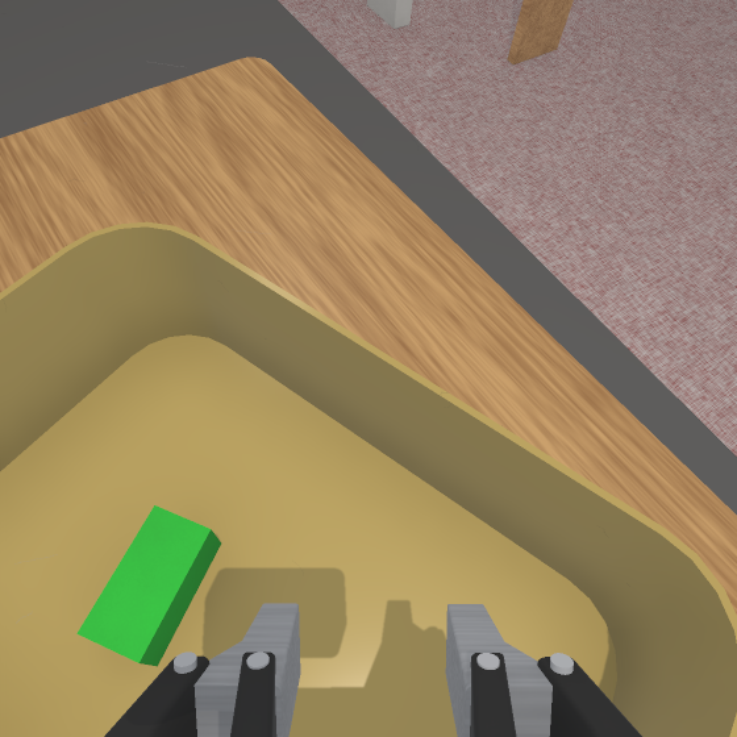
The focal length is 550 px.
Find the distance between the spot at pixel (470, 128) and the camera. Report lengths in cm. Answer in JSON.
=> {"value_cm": 172.9}
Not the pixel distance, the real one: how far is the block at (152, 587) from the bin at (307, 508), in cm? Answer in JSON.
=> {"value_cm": 7.1}
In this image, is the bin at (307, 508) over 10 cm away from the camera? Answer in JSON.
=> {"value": true}
